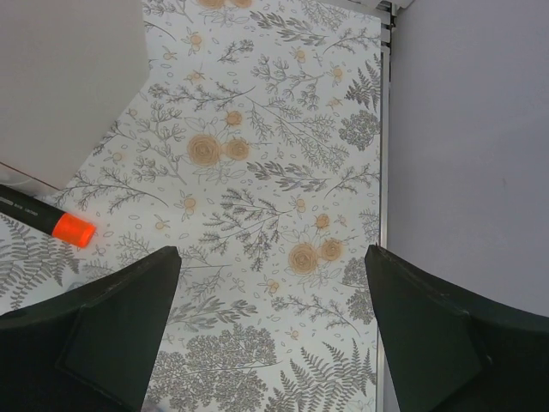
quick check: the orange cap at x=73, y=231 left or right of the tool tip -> Left
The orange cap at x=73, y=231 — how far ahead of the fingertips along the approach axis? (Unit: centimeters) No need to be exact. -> ~12 cm
